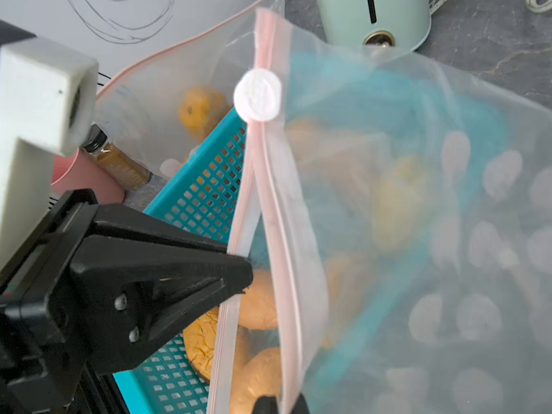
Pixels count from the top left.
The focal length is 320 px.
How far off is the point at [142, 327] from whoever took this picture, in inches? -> 6.1
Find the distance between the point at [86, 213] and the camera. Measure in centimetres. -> 15.6
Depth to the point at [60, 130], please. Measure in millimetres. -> 112
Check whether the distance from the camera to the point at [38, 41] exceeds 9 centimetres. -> Yep
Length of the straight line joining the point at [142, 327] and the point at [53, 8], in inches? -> 22.5
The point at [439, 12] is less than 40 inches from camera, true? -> Yep
